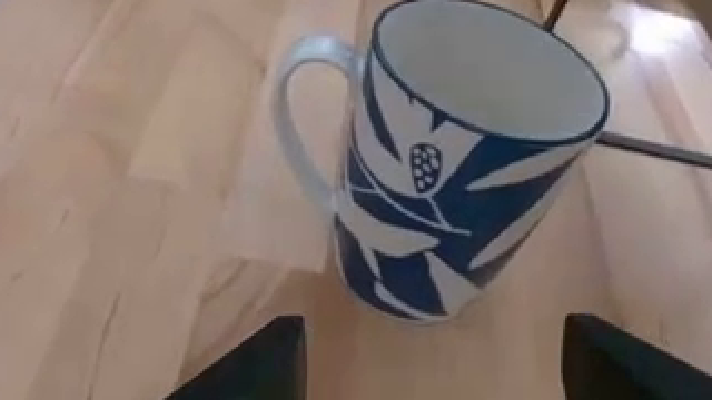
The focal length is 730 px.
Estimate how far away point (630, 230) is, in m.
0.39
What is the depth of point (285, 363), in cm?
8.8
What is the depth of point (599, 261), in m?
0.36
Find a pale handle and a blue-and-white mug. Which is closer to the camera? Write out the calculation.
Pale handle: at (328, 50), depth ≈ 25.0 cm
Blue-and-white mug: at (477, 92), depth ≈ 29.0 cm
Depths: 25.0 < 29.0
Closer: pale handle
